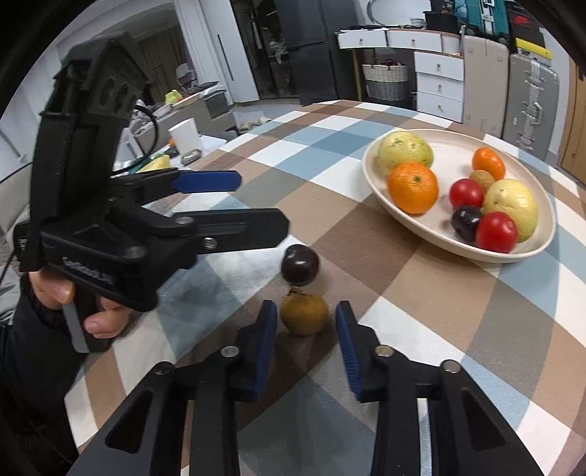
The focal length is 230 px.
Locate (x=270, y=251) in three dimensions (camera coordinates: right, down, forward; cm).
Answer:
(-2.0, 1.2, 20.2)

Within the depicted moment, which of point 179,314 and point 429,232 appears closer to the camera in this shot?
point 429,232

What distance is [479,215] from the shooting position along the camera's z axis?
0.130 metres

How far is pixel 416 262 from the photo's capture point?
0.492ft

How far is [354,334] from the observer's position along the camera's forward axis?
3.48 inches

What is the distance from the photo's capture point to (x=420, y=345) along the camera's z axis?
4.34 inches

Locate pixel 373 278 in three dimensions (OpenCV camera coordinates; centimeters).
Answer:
(5.7, 2.8, 15.2)

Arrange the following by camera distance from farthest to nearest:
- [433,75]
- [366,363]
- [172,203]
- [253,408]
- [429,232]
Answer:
[433,75], [172,203], [429,232], [253,408], [366,363]

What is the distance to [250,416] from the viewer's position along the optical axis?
104 mm

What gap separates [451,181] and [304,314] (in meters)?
0.206

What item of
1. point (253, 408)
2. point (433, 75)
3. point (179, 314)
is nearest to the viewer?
point (253, 408)

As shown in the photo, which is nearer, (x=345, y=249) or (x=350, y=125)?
(x=345, y=249)

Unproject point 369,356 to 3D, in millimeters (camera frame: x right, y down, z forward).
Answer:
(29, 44, 74)

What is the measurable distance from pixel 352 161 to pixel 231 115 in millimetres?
1935

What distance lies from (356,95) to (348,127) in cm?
241.0

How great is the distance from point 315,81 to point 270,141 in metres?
2.445

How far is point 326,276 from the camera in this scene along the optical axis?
6.44 inches

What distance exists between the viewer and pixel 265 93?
3126 millimetres

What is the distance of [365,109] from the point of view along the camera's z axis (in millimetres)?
421

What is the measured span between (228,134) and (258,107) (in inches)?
65.49

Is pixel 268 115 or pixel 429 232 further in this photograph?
pixel 268 115

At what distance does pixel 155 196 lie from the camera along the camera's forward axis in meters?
0.166

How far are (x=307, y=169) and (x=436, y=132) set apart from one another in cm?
18.1
